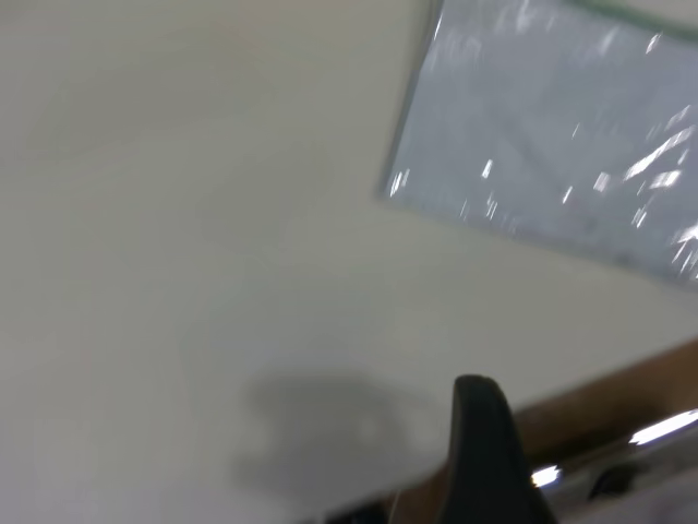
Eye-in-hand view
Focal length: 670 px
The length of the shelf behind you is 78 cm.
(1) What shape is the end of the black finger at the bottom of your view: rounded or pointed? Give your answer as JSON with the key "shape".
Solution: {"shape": "rounded"}
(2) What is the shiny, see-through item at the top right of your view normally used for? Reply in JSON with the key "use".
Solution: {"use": "holding or storing small items"}
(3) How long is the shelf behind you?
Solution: The shelf behind you is 78 cm long.
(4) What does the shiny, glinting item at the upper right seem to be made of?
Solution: Thin clear plastic
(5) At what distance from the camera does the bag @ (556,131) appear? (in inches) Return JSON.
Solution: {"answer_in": 23.5}
